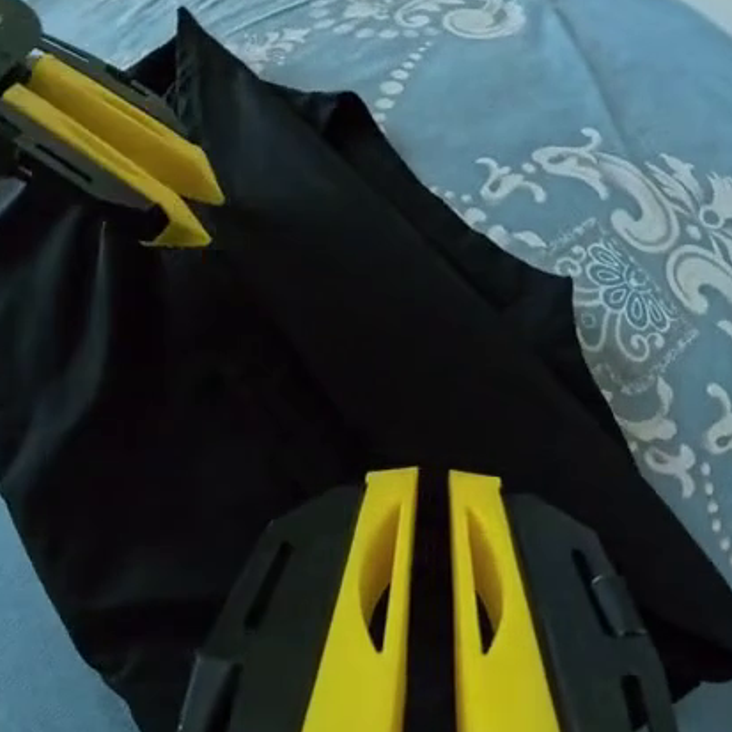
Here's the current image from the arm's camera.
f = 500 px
Which one is less deep in the scene, the surface at (x=144, y=500) or the surface at (x=709, y=156)? surface at (x=144, y=500)
Camera distance of the surface at (x=172, y=282)? Report lengths in cm. Number only. 45.2
nearer the camera? the surface at (x=661, y=440) or the surface at (x=672, y=190) surface at (x=661, y=440)
please estimate depth for the surface at (x=16, y=658)
Report lengths in cm. Number only. 32.2
Tell me how far into the scene the surface at (x=667, y=474) sits, measured from the camera. Report lengths in cm. Number only. 37.6
Roughly how far is the surface at (x=661, y=440) from the surface at (x=144, y=500) in the actual scene? Report lengths in cm. Number only. 44.4
